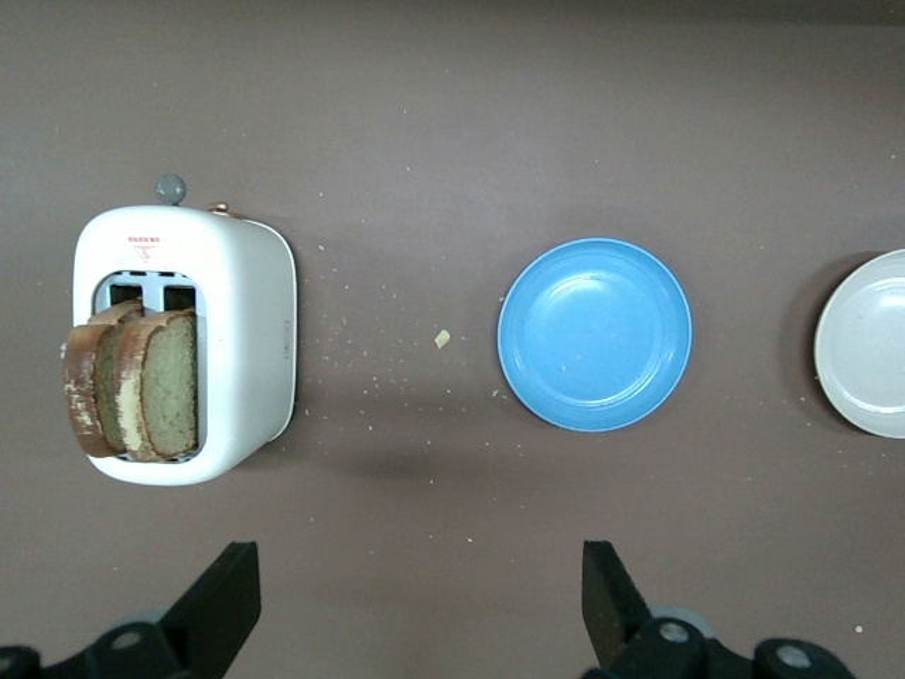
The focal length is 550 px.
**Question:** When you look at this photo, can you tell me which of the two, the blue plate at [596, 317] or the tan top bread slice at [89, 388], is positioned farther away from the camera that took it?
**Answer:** I think the blue plate.

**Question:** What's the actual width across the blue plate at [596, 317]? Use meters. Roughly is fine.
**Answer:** Around 0.20 m, I'd say.

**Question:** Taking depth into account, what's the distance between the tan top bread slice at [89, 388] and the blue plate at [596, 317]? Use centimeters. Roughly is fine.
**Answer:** Looks like 45 cm.

